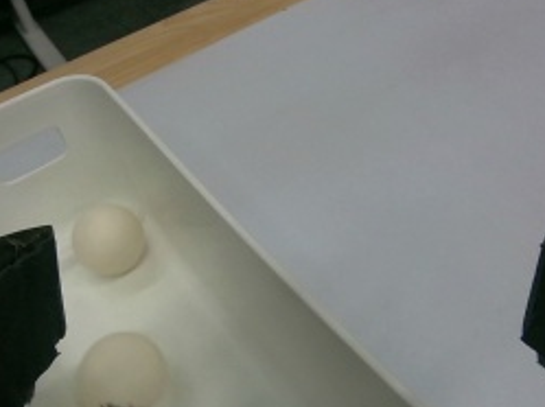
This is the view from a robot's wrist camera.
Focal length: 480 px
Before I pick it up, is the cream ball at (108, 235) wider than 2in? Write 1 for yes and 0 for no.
0
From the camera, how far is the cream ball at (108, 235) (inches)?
It's roughly 10.1in from the lens.
